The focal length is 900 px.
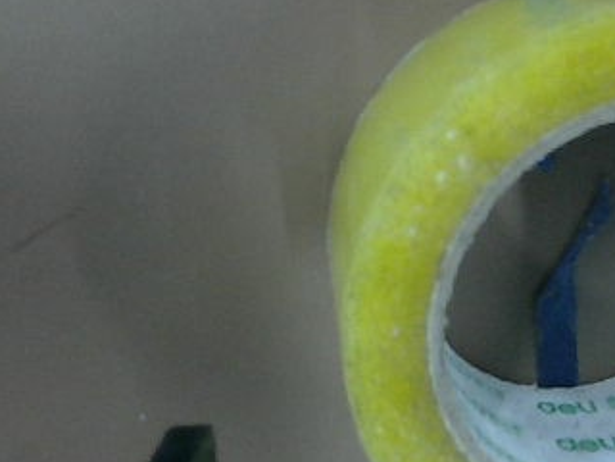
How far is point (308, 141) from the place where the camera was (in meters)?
0.189

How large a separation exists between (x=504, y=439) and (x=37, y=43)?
0.393 ft

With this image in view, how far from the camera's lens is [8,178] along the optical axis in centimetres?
19.1

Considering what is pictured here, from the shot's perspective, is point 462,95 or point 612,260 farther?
point 612,260

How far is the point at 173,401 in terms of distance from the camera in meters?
0.208

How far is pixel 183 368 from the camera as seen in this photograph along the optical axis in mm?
205

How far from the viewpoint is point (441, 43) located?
6.85 inches

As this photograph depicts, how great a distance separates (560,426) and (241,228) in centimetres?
8.2

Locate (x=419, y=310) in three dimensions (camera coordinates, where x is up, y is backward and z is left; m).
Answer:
(-0.013, -0.146, -0.018)

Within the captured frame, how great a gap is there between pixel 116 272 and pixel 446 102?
3.48 inches

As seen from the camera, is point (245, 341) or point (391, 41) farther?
point (245, 341)

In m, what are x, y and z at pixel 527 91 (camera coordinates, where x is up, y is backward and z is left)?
(0.022, -0.137, -0.034)

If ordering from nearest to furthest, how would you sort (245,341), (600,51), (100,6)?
(600,51) → (100,6) → (245,341)

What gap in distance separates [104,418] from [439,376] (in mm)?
90

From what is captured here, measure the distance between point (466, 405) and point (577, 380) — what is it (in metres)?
0.052

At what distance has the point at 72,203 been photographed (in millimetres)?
192

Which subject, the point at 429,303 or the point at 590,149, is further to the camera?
the point at 590,149

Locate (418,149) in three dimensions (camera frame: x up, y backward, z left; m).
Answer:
(0.013, -0.142, -0.018)

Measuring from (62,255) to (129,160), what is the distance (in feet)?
0.083

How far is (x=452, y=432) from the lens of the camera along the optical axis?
15.5cm

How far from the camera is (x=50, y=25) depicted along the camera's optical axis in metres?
0.181

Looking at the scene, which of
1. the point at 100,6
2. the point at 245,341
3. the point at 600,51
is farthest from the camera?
the point at 245,341

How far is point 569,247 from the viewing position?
19.7 centimetres
